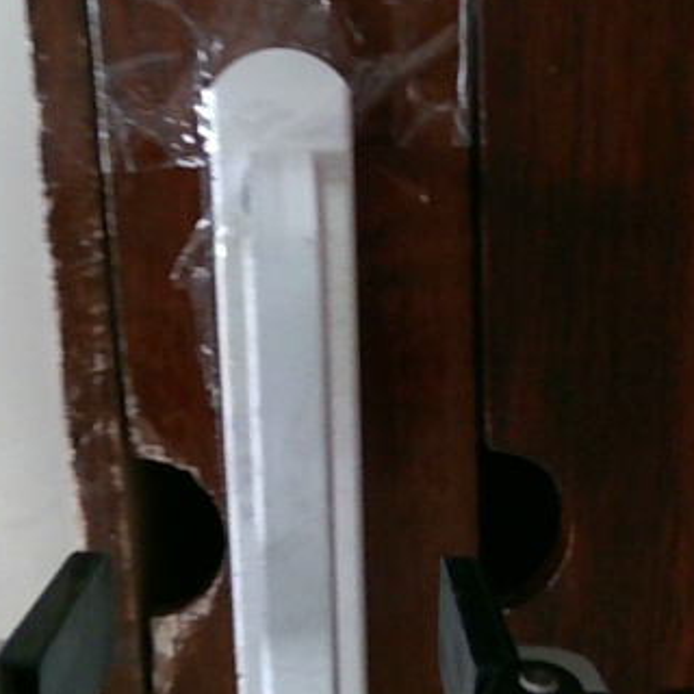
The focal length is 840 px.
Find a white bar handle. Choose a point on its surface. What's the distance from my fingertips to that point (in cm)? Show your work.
Where the fingertips would meet: pixel (262, 546), depth ≈ 16.3 cm
White bar handle: pixel (283, 107), depth ≈ 17.4 cm
Ahead = object depth - fingertip depth = 17.4 - 16.3 = 1.1 cm
Right of the fingertips ≈ 0.3 cm
Down from the fingertips ≈ -8.7 cm
Total distance = sqrt(ahead^2 + right^2 + down^2) = sqrt(1.1^2 + 0.3^2 + (-8.7)^2) = 8.8 cm
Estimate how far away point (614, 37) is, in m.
0.185
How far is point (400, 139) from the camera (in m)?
0.184
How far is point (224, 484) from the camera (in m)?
0.192
